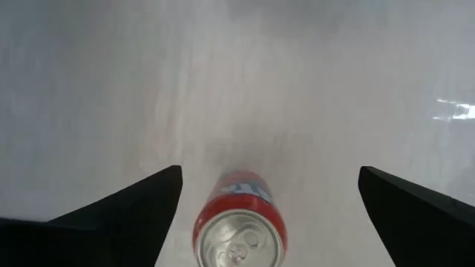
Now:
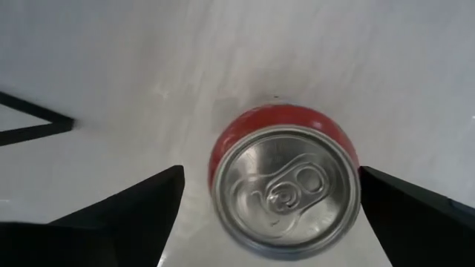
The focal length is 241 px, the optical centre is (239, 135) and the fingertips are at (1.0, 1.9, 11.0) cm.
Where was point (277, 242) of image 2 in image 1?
out of view
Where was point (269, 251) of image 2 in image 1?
out of view
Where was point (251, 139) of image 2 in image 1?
[215, 220]
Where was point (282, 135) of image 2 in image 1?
[233, 214]
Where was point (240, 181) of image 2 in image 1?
[212, 246]
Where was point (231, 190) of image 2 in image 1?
[207, 253]
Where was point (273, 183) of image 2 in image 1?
[231, 244]
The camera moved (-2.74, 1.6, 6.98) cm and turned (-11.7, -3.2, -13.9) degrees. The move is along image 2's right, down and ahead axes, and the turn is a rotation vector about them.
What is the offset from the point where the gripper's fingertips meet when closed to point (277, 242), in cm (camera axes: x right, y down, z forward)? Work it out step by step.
Match in image 1: out of view, so can't triangulate
Depth ~ 10.3 cm
Right of the camera = (x - centre x) * depth / focal length = (277 - 239) * 10.3 / 241 = 1.6 cm
Down from the camera = (y - centre y) * depth / focal length = (242 - 135) * 10.3 / 241 = 4.6 cm
Offset = (right, down, depth) - fingertips = (1.6, 4.6, 10.3) - (1.0, 1.9, 11.0) = (0.6, 2.7, -0.7) cm
Would closing now pinch that exact spot? no
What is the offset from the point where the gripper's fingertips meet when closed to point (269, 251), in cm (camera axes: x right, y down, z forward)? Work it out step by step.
Match in image 1: out of view, so can't triangulate
Depth ~ 10.3 cm
Right of the camera = (x - centre x) * depth / focal length = (269 - 239) * 10.3 / 241 = 1.3 cm
Down from the camera = (y - centre y) * depth / focal length = (251 - 135) * 10.3 / 241 = 5.0 cm
Offset = (right, down, depth) - fingertips = (1.3, 5.0, 10.3) - (1.0, 1.9, 11.0) = (0.3, 3.1, -0.7) cm
Would closing now pinch that exact spot? no
